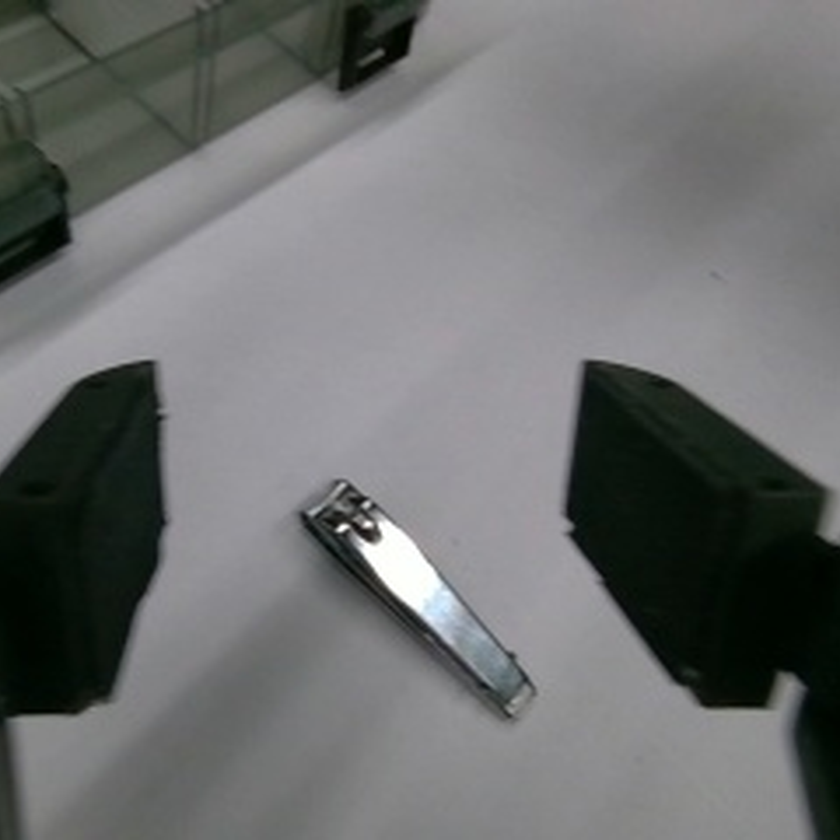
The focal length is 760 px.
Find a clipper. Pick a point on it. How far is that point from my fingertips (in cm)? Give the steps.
Where the fingertips would meet: at (389, 433), depth ≈ 11.2 cm
Clipper: at (421, 596), depth ≈ 15.0 cm
Forward = object depth - fingertip depth = 15.0 - 11.2 = 3.8 cm
Right of the fingertips ≈ 1.0 cm
Down from the fingertips ≈ 3.3 cm
Straight-line distance = sqrt(forward^2 + right^2 + down^2) = sqrt(3.8^2 + 1.0^2 + 3.3^2) = 5.1 cm
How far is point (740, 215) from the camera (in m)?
0.228
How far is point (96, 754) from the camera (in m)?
0.133
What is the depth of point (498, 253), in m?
0.202
